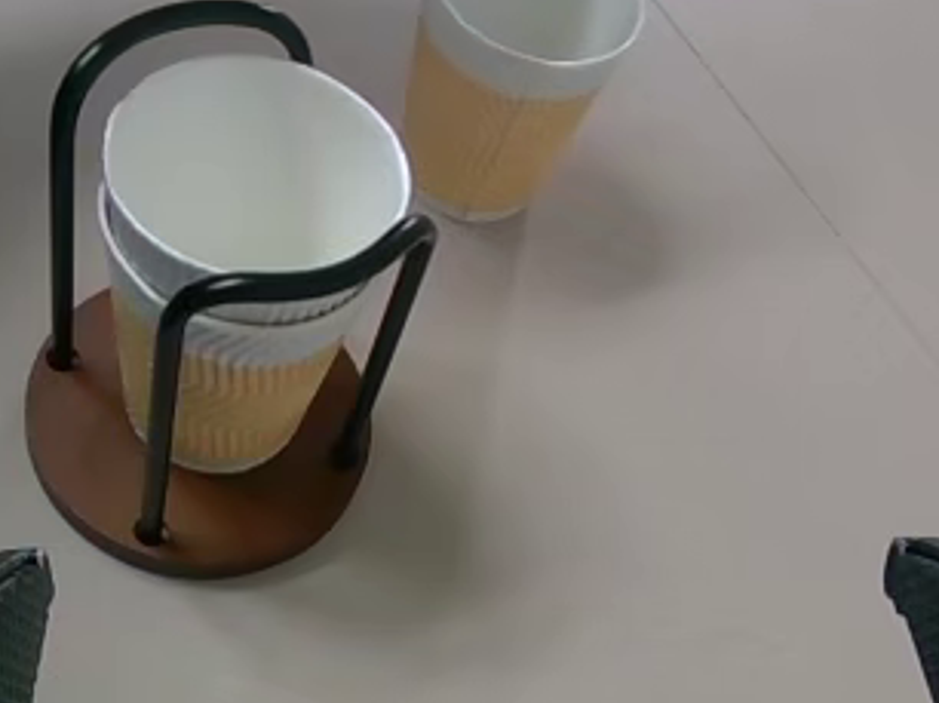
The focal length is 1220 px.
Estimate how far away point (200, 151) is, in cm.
29.0
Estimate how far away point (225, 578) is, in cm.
35.5
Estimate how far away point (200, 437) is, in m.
0.334
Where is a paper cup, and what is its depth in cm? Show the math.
Position in the image: (529, 19)
Opposite edges: (416, 57), (605, 82)
Size in pixels = sqrt((605 - 416)^2 + (82 - 57)^2) = 191 px
Real size: about 6.0 cm
Depth = focal length * real size / size in pixels = 1220 * 6.0 / 191 = 38.3 cm
